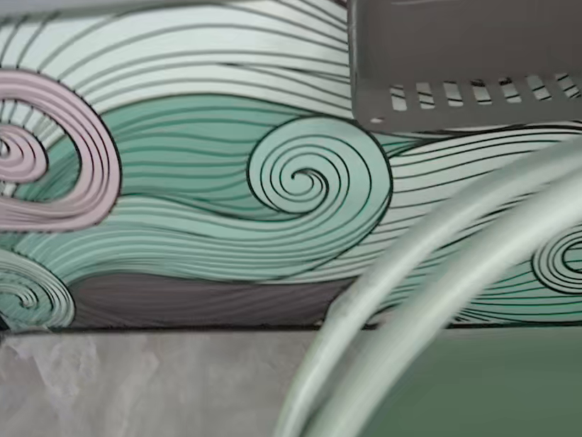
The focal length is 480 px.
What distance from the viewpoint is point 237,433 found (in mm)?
485

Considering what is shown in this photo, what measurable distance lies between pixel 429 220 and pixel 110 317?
0.61 metres

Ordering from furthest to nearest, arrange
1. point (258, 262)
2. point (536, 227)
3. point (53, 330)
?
point (53, 330) > point (258, 262) > point (536, 227)

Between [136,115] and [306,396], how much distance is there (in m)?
0.40

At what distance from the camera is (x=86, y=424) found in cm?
50.7

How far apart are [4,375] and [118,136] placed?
0.33 metres

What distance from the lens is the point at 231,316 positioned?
59.8 centimetres

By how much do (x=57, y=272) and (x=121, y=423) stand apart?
192 mm

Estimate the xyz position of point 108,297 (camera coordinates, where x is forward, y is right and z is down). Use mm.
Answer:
(593, -232, 95)

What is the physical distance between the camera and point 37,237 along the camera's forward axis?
539 mm

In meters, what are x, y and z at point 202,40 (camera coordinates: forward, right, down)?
(0.390, -0.073, -0.135)

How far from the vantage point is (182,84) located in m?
0.41

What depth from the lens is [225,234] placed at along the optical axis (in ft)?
1.71

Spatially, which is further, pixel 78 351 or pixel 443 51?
pixel 78 351

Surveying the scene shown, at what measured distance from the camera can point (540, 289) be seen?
0.54 m

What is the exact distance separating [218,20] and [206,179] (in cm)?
15.0

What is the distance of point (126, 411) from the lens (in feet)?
1.69

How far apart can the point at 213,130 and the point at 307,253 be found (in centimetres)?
16.8

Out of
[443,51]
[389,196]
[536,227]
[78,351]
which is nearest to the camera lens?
[536,227]

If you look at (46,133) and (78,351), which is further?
(78,351)

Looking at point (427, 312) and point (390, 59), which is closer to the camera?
point (427, 312)

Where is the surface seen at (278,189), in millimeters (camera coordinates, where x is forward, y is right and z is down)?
(482, -14, -27)

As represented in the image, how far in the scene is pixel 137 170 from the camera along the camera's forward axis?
1.557 feet
